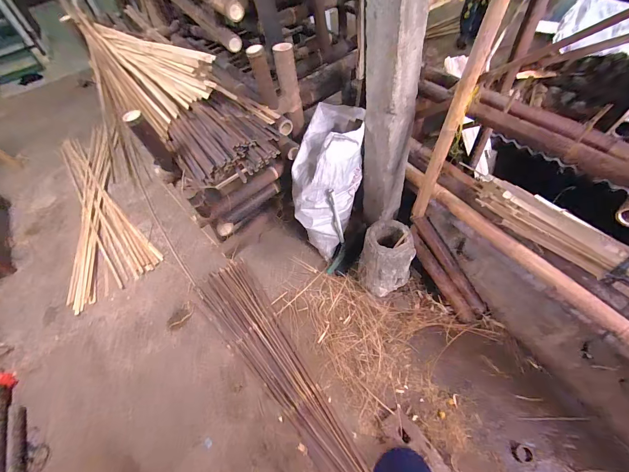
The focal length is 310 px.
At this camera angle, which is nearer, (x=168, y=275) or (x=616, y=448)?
(x=616, y=448)

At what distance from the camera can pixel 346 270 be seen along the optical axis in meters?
1.731

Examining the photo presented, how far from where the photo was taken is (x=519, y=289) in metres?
1.344

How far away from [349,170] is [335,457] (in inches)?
48.40

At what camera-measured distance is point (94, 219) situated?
2.213 m

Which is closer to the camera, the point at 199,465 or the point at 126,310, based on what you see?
the point at 199,465

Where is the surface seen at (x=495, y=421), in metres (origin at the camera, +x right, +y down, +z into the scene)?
(0.755, 0.773, 1.271)

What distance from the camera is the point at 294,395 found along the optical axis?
1370 millimetres

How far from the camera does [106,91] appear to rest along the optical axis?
1.622 m

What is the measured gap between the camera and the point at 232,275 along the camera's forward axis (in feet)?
5.919

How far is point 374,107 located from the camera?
4.085 ft

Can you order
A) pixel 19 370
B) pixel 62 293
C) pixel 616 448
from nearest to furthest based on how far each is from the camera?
pixel 616 448 → pixel 19 370 → pixel 62 293

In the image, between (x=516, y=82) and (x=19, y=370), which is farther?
(x=19, y=370)

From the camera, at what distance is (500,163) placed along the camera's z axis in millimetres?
1808

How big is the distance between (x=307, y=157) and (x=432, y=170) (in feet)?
2.001

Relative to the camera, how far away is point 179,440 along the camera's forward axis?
131.8cm

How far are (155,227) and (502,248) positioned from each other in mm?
2075

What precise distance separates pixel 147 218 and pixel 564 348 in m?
2.473

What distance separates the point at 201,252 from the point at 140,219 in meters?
0.616

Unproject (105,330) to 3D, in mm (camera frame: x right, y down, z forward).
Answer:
(-1155, 519, 1685)

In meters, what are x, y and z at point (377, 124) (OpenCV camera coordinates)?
(0.266, -0.469, 1.283)

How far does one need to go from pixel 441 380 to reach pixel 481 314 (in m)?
0.380

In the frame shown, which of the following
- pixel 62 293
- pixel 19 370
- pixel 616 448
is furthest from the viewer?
pixel 62 293
